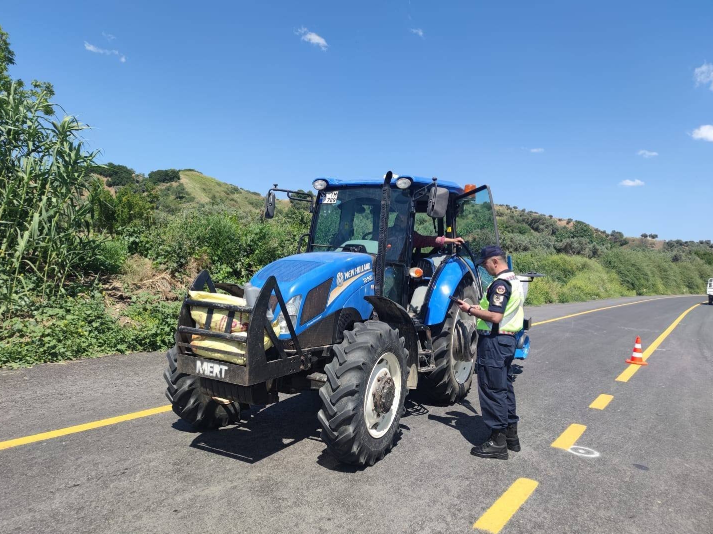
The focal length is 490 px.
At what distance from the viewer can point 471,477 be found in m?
3.73

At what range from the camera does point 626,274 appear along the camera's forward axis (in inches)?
1820

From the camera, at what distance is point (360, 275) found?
4.62 m

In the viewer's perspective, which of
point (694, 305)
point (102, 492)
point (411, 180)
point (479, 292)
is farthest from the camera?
point (694, 305)

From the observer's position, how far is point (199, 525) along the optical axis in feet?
9.45

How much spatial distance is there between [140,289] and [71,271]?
4.41 feet

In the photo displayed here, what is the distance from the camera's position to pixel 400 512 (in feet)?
10.3

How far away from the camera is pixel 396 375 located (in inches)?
168

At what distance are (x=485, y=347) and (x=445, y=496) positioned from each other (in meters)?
1.37

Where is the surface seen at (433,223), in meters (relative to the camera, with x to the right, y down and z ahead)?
(0.99, -0.56, 6.22)

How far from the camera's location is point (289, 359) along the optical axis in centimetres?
366

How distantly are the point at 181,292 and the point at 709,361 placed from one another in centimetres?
1039

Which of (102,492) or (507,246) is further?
(507,246)

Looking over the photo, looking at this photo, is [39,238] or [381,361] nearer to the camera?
[381,361]

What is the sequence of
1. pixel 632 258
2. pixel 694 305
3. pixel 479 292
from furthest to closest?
pixel 632 258 → pixel 694 305 → pixel 479 292

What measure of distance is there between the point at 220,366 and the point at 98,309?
5.17 m

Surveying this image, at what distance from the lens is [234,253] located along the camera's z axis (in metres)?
11.5

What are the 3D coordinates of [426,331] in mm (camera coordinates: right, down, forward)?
(759, 701, 5304)

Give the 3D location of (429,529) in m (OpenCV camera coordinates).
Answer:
(0.44, 1.58, 2.95)

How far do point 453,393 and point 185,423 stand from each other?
2856mm

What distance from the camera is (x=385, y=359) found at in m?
4.10

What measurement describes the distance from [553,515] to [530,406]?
2638 millimetres

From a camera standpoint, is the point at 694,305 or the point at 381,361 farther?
the point at 694,305
